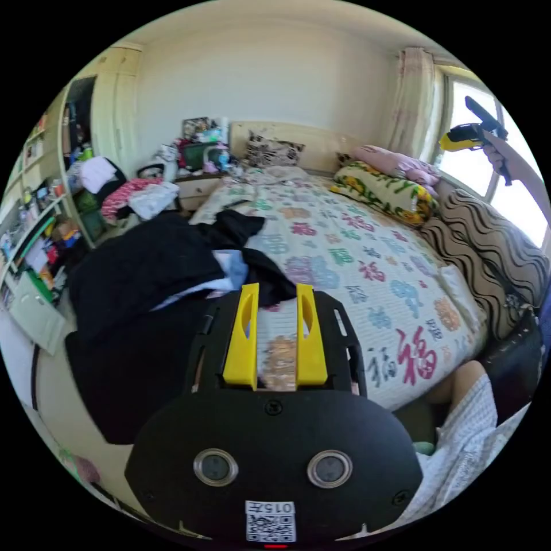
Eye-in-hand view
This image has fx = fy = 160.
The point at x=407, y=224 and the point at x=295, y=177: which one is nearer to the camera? The point at x=407, y=224.
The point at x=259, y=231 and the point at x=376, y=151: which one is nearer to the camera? The point at x=259, y=231.
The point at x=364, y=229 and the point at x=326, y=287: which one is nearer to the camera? The point at x=326, y=287.
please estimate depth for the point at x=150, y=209 About 79 cm.
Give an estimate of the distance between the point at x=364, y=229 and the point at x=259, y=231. About 58 cm.
